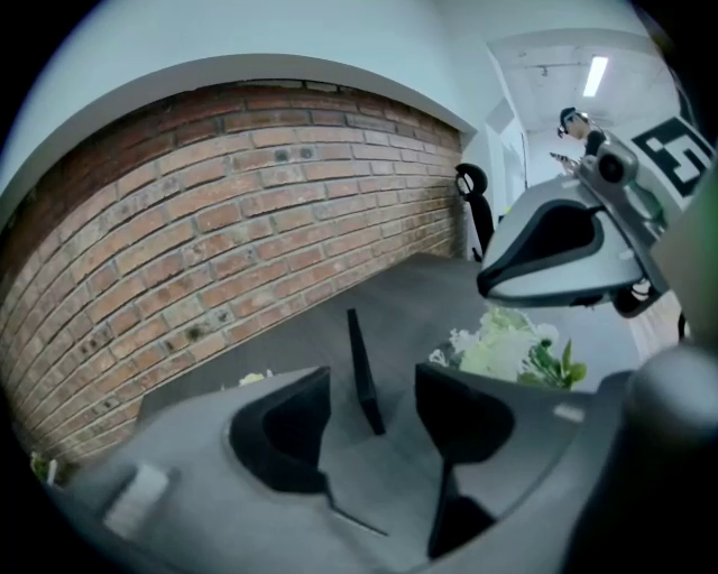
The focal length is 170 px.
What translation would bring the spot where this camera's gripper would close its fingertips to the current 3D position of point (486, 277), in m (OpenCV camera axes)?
(0.067, -0.058, -0.018)

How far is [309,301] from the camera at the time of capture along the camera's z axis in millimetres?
509

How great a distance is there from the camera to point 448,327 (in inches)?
13.04

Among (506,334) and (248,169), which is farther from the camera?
(248,169)

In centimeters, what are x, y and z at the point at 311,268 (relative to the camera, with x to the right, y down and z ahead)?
(-15.8, -4.9, 49.1)

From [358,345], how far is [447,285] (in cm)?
38.3

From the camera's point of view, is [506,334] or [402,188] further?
[402,188]

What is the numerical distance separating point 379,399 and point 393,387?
3.0 cm

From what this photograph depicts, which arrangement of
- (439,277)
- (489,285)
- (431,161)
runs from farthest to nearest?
1. (431,161)
2. (439,277)
3. (489,285)

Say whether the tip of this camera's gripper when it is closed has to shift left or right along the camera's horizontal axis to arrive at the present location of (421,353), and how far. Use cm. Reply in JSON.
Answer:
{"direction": "right", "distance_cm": 9.7}

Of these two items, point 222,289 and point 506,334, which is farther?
point 222,289

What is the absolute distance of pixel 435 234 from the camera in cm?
84.0

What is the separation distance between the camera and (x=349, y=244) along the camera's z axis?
1.804ft

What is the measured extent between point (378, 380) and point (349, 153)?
62.2 centimetres

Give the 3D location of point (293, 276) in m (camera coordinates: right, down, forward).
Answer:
(-0.203, -0.025, 0.463)

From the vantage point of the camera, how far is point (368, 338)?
14.06 inches

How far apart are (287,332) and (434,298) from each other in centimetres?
40.1

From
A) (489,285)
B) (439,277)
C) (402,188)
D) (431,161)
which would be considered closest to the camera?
(489,285)

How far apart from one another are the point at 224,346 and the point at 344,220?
0.520 metres

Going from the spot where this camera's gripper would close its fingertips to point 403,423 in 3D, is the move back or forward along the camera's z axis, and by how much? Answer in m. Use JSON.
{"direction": "forward", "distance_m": 0.082}

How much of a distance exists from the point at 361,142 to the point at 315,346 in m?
0.638

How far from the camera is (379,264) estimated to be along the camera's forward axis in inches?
25.61

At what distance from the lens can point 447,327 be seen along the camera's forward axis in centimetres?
33.2

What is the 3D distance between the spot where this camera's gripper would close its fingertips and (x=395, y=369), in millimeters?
195

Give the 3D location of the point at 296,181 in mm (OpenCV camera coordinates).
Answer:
(-183, -283, 400)

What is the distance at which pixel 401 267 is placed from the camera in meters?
0.652

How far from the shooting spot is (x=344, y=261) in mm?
556
